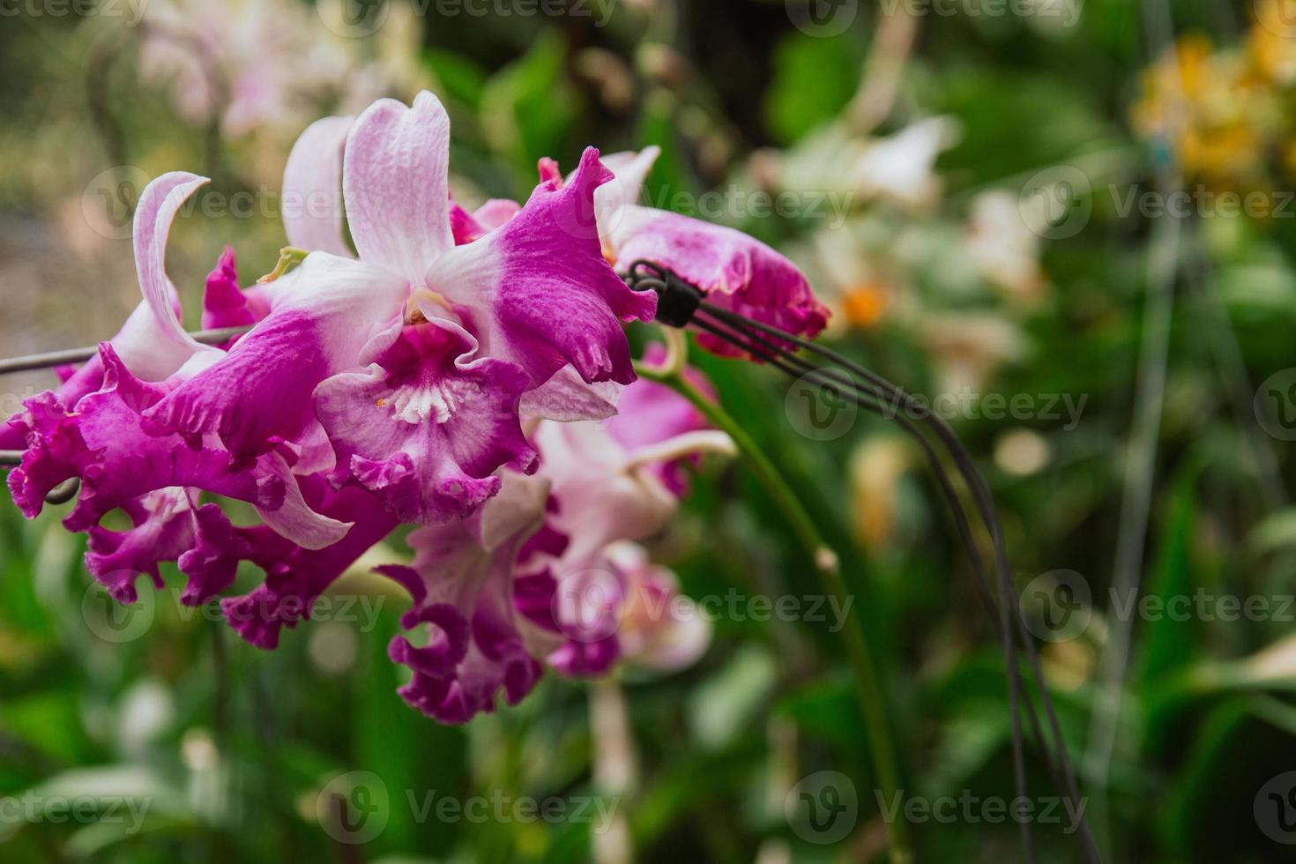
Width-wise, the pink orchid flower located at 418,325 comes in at 12.8 centimetres.
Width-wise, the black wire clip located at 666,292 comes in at 1.3 centimetres.
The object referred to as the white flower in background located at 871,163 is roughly 11.0 centimetres long.
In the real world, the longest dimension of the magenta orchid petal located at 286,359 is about 6.3 centimetres.
